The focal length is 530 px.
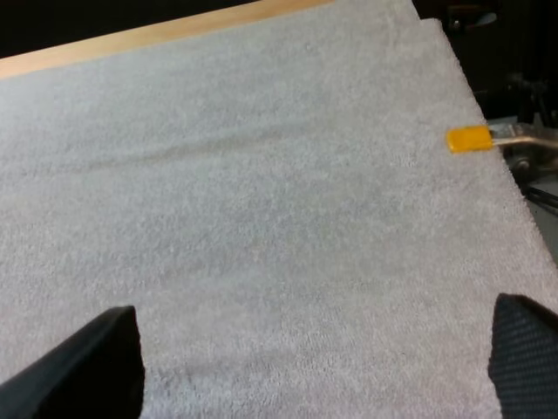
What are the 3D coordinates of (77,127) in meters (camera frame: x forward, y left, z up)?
(0.609, 0.237, 0.102)

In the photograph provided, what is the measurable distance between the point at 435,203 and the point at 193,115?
0.29 metres

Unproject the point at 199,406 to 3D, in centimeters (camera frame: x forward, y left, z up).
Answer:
(34.2, 5.5, -12.1)

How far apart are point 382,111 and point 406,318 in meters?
0.24

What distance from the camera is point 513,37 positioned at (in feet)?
3.54

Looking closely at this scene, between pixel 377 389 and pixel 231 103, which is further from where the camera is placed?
pixel 231 103

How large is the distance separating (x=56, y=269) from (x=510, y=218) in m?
0.37

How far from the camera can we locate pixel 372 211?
429 mm

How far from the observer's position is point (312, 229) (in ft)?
1.41

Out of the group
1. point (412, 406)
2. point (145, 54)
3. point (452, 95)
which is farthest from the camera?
point (145, 54)

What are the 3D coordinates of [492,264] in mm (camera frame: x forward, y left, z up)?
(372, -144, -32)

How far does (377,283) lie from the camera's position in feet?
1.25

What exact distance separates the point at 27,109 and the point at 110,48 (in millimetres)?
131

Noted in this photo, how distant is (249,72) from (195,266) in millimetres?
277

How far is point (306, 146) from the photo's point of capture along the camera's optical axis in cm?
50.5

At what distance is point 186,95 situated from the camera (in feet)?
1.99

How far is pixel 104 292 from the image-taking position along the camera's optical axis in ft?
1.40

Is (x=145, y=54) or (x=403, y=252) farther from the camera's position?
(x=145, y=54)

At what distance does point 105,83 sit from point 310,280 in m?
0.42

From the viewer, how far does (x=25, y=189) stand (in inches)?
21.74

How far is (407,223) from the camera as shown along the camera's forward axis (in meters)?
0.41

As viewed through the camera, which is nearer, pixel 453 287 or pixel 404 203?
pixel 453 287

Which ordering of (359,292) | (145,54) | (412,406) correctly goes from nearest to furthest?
(412,406) < (359,292) < (145,54)
